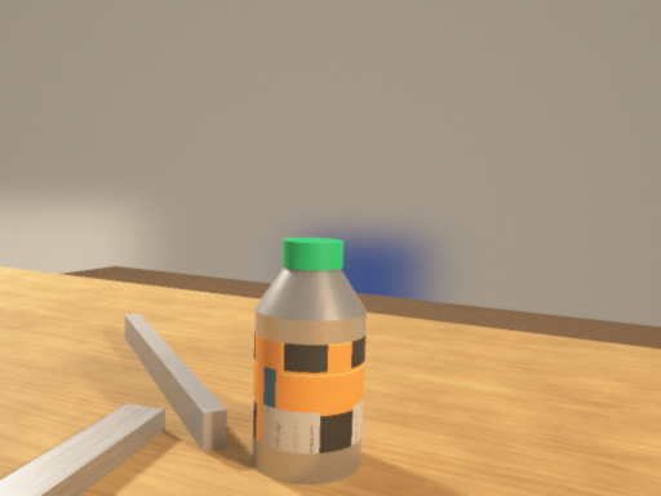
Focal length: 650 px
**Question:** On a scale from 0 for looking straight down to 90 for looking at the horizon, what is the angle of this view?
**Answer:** roughly 84°

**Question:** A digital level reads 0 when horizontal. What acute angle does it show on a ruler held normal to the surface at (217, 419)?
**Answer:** roughly 1°

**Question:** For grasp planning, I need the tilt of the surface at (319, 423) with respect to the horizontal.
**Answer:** roughly 90°

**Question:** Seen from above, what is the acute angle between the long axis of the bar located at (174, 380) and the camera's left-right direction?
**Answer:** roughly 64°

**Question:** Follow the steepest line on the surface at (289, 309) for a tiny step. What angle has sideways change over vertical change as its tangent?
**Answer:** roughly 34°

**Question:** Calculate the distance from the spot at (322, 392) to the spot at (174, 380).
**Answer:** roughly 13 cm

